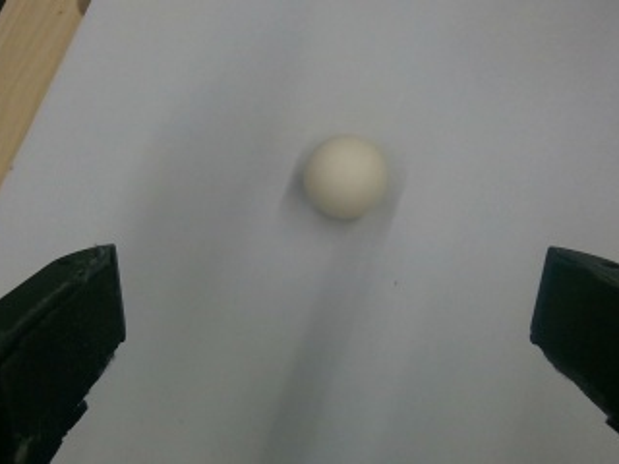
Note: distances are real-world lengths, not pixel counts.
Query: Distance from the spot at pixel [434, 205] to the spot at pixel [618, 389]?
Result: In the real scene, the spot at pixel [618, 389] and the spot at pixel [434, 205] are separated by 0.16 meters, point to point.
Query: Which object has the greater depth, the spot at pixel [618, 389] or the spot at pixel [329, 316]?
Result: Of the spot at pixel [618, 389] and the spot at pixel [329, 316], the one sitting further away is the spot at pixel [329, 316].
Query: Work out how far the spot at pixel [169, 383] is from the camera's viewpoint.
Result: The depth of the spot at pixel [169, 383] is 0.22 meters.
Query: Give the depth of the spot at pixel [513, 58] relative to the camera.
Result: Measured from the camera, the spot at pixel [513, 58] is 0.24 meters away.
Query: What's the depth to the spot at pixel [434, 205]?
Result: Measured from the camera, the spot at pixel [434, 205] is 0.23 meters away.
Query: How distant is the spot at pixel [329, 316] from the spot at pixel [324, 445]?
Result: A straight line from the spot at pixel [324, 445] to the spot at pixel [329, 316] would be 0.06 meters long.
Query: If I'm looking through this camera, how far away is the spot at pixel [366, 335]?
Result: The camera sees the spot at pixel [366, 335] at a depth of 0.21 meters.
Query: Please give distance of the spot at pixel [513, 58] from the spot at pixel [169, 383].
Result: The distance of the spot at pixel [513, 58] from the spot at pixel [169, 383] is about 0.26 meters.
